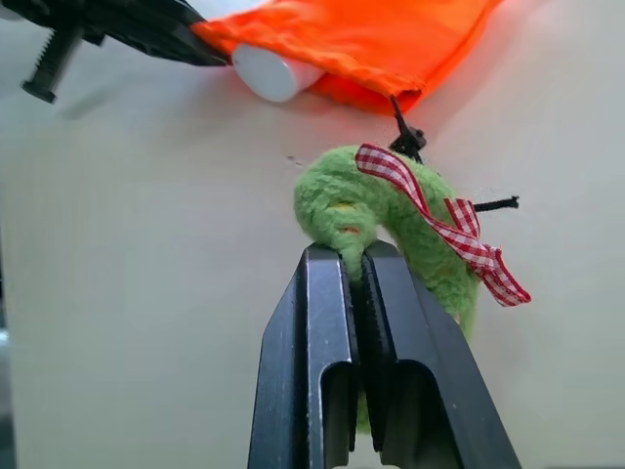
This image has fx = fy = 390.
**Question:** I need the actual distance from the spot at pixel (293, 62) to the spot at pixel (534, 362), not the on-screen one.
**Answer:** 6.6 inches

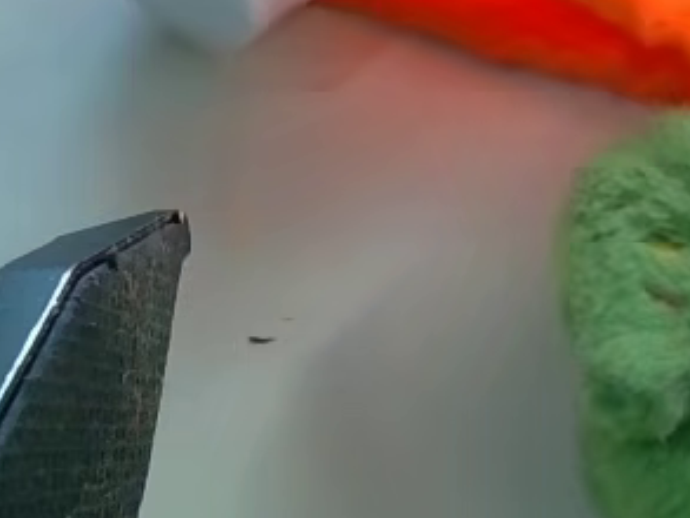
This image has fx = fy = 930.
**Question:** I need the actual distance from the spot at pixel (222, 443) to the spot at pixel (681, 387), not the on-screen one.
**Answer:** 2.3 inches

